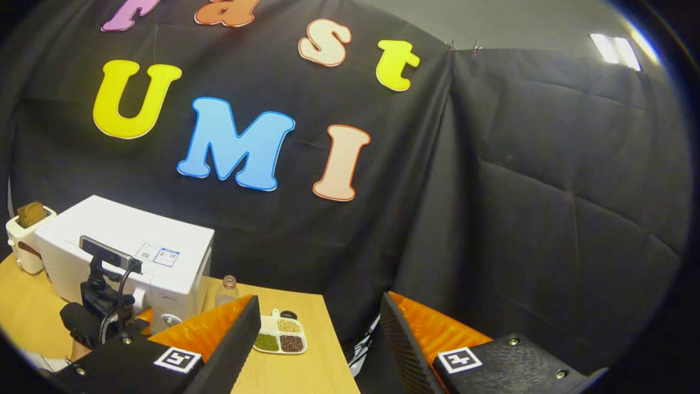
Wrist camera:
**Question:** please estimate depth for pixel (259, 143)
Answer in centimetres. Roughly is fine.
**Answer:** About 73 centimetres.

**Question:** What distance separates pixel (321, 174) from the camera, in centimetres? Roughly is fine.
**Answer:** Its depth is about 83 centimetres.

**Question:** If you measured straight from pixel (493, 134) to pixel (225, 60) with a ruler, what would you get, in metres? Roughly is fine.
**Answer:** Approximately 0.95 metres.

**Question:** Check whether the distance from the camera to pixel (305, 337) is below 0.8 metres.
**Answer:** yes

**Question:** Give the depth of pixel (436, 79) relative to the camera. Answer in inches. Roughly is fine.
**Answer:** 36 inches or so.

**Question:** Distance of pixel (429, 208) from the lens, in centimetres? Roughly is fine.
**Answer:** Roughly 85 centimetres from the viewpoint.

